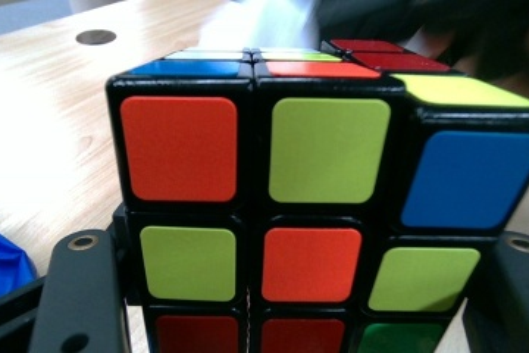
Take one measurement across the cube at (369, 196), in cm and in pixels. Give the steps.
True span ≈ 7.2 cm
Endpoints: (124, 196), (520, 196)
Span in pixels = 520 − 124 = 396 px
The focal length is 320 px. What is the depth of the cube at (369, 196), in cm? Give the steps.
Depth = focal length × true span / span in pixels = 320 × 7.2 / 396 = 5.8 cm
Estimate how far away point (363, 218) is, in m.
0.061
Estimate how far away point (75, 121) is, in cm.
28.3
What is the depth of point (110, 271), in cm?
6.6
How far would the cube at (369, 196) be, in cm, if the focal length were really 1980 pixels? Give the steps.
Depth = focal length × true span / span in pixels = 1980 × 7.2 / 396 = 36.0 cm
